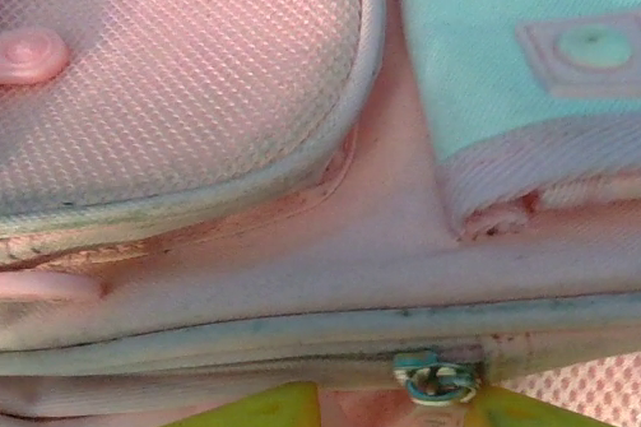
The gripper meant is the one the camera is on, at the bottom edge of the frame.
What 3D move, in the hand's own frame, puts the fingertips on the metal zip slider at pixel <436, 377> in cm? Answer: right by 0.8, up by 1.2, back by 0.4
